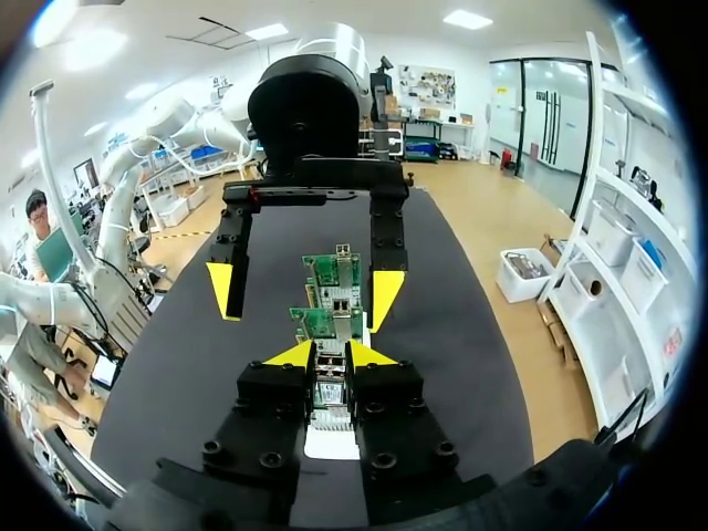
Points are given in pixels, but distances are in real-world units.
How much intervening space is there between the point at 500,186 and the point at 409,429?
364.8cm

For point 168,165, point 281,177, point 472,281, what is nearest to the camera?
point 281,177

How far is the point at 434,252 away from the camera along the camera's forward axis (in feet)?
1.56

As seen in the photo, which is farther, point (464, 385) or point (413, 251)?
point (413, 251)

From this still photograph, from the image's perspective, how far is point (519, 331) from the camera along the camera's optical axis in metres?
1.04

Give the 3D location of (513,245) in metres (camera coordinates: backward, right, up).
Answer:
(-1.668, 1.527, 0.129)

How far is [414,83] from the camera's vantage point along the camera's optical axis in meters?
3.08

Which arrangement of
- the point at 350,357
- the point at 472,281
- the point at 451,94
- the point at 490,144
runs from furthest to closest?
the point at 490,144, the point at 451,94, the point at 472,281, the point at 350,357

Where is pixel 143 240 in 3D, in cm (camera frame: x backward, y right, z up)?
(-151.3, -174.9, 16.8)

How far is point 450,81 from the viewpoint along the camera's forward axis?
9.653 ft

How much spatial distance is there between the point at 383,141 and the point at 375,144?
0.364 feet

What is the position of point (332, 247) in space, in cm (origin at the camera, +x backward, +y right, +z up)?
(-52.8, -2.1, 2.8)

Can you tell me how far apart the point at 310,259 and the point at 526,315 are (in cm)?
150.7

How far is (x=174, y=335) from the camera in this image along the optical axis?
0.35 m

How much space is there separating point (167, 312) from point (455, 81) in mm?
4831

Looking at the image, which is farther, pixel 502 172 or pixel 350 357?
pixel 502 172

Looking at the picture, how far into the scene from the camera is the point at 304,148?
151 millimetres

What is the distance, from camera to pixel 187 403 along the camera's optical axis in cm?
24.5

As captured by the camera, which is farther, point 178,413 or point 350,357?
point 178,413

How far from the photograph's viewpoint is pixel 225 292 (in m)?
0.14

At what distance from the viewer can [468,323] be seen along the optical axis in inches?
12.81

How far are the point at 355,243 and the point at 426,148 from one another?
3.83 m

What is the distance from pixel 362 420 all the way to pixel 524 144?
480.9cm
